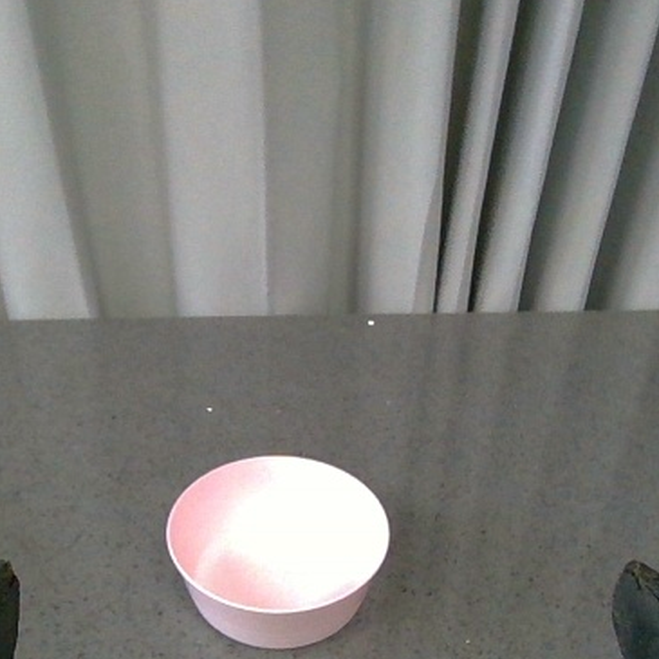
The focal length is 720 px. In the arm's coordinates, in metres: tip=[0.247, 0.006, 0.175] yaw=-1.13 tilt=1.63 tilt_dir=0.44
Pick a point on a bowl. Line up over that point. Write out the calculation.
Bowl: at (278, 538)
Where the gripper would land: below the image
Offset right in the image ~ 0.000 m
Offset up in the image ~ 0.290 m
Image right, in the arm's axes = (cos(yaw), sin(yaw)) = (cos(-1.13), sin(-1.13)) = (0.427, -0.904)
Image up, in the arm's axes = (-sin(yaw), cos(yaw)) = (0.904, 0.427)
Move = offset right * image right + offset up * image up = 0.000 * (0.427, -0.904) + 0.290 * (0.904, 0.427) = (0.262, 0.124) m
New position = tip + move = (0.247, 0.006) + (0.262, 0.124) = (0.509, 0.130) m
Length of the move = sqrt(0.262**2 + 0.124**2) = 0.290 m
Already lined up (within 0.02 m)? 0.290 >= 0.02, so no
